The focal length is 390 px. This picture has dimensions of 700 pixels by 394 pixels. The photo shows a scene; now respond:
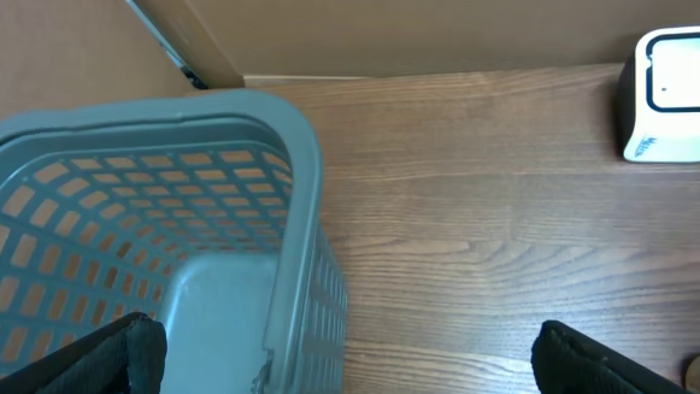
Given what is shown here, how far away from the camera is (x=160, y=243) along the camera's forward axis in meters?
0.449

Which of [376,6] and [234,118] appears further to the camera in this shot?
[376,6]

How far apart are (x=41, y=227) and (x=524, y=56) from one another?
1.970 ft

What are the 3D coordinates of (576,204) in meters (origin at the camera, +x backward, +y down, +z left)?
(-0.451, 0.008, -0.260)

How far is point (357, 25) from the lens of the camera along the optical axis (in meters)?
0.561

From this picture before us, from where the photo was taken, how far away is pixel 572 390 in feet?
0.267

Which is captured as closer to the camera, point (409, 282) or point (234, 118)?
point (234, 118)

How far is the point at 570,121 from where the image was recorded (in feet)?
1.628

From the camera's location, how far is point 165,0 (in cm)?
59.1

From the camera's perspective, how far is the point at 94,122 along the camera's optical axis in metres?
0.275

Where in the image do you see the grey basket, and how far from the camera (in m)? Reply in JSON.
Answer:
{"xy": [235, 210], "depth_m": 0.372}

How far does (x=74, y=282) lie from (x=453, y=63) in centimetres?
55.1

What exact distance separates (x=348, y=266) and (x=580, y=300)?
0.831 ft

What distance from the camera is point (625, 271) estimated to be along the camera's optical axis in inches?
16.14

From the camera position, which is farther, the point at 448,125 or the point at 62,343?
the point at 448,125

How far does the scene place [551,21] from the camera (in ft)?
1.613

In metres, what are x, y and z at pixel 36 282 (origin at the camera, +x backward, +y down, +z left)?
(-0.335, 0.075, 0.275)

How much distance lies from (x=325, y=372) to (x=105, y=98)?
1.721 feet
